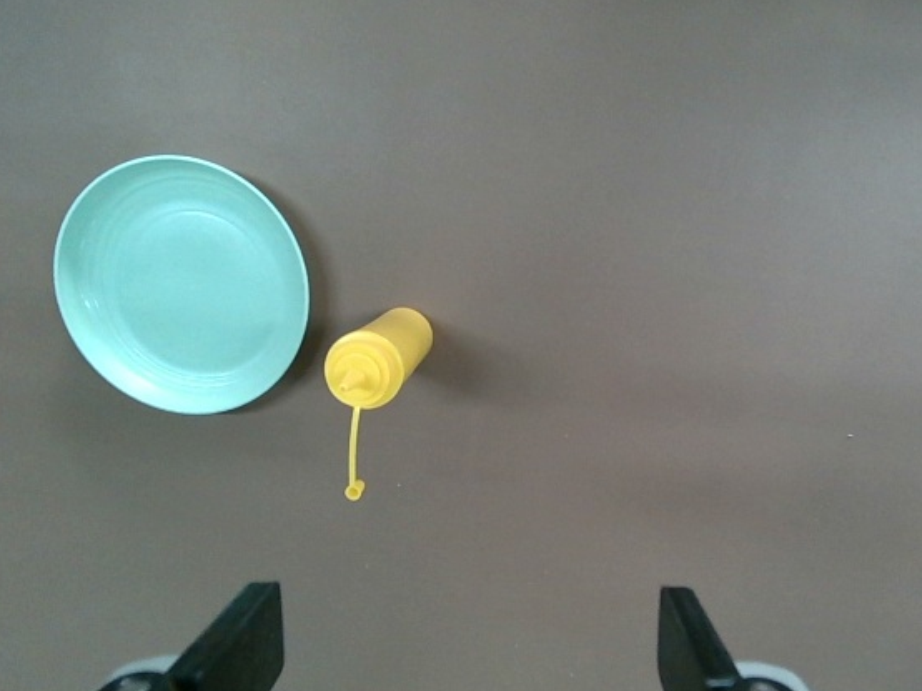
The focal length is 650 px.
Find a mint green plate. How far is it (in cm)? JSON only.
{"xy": [178, 270], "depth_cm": 51.1}
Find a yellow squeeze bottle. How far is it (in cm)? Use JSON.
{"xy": [371, 362], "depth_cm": 37.0}
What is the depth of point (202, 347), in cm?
52.3
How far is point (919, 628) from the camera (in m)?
0.569
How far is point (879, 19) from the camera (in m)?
0.466
